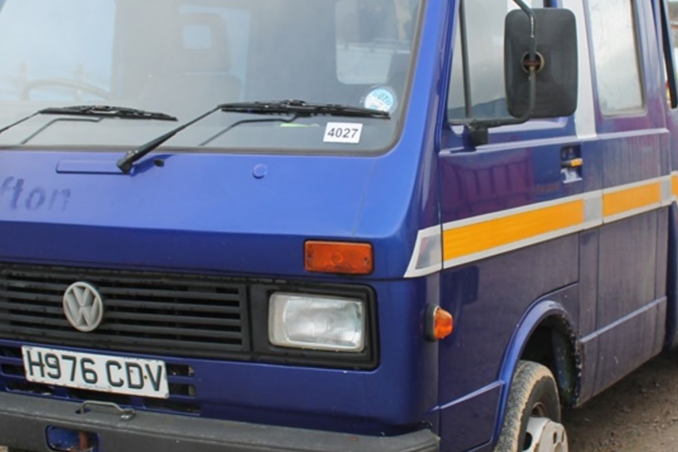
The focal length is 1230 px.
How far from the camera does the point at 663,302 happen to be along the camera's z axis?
560cm

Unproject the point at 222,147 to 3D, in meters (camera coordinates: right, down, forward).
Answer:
(-0.35, -0.24, 3.73)

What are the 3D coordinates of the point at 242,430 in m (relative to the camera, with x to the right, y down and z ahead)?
(-0.28, 0.59, 3.58)

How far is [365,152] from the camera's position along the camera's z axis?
3.57m

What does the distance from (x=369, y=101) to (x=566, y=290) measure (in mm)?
1238

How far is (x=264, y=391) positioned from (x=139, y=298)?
486 mm

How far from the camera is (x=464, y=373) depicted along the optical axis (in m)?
3.76

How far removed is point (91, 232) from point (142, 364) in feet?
1.39

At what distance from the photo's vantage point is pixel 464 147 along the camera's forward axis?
3.77 m

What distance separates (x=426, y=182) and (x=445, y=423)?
727 millimetres

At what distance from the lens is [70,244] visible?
373 cm

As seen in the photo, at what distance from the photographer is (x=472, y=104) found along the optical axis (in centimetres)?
388

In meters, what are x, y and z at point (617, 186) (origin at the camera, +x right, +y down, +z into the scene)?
(1.13, -0.16, 4.96)

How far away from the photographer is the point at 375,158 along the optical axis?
3.54 m

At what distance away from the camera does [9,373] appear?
3.97m

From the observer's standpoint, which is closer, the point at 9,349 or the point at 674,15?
the point at 9,349

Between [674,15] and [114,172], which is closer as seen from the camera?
[114,172]

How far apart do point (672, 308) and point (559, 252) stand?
1513mm

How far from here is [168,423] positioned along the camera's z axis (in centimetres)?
365

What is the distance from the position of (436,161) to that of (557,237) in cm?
96
